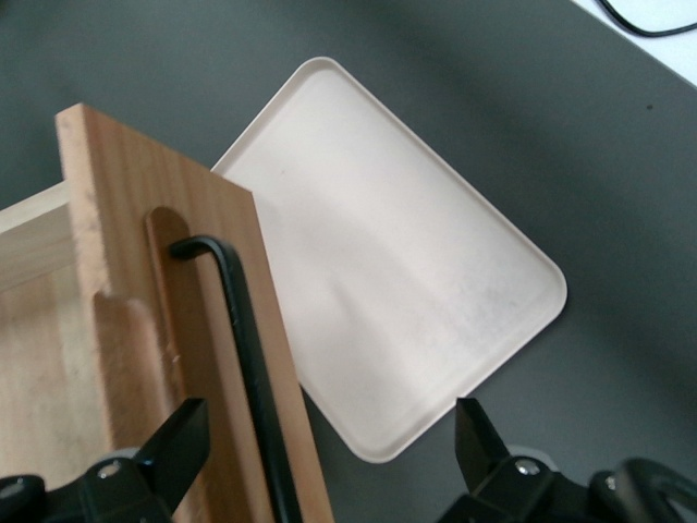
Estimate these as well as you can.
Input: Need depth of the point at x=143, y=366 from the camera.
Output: approx. 0.176 metres
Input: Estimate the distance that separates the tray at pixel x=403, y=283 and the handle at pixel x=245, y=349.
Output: approx. 0.268 metres
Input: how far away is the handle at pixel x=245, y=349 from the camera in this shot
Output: approx. 0.183 metres
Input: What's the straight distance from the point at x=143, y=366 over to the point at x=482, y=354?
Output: approx. 0.313 metres
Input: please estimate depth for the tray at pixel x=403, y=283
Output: approx. 0.432 metres
